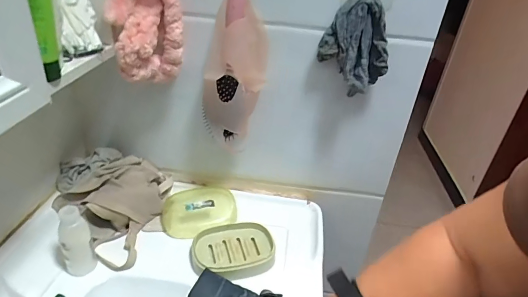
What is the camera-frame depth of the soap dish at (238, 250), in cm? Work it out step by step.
Edges: (191, 257), (275, 245)
Physical size parallel to the image plane ~ 13.9 cm
Apparent size = sqrt((275 - 191)**2 + (257 - 245)**2) = 85 px
Focal length ~ 360 px
Depth = focal length * physical size / apparent size = 360 * 13.9 / 85 = 58.9 cm
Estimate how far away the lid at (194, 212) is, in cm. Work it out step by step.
Edges: (160, 222), (235, 200)
Physical size parallel to the image plane ~ 14.1 cm
Apparent size = sqrt((235 - 160)**2 + (222 - 200)**2) = 78 px
Depth = focal length * physical size / apparent size = 360 * 14.1 / 78 = 65.1 cm
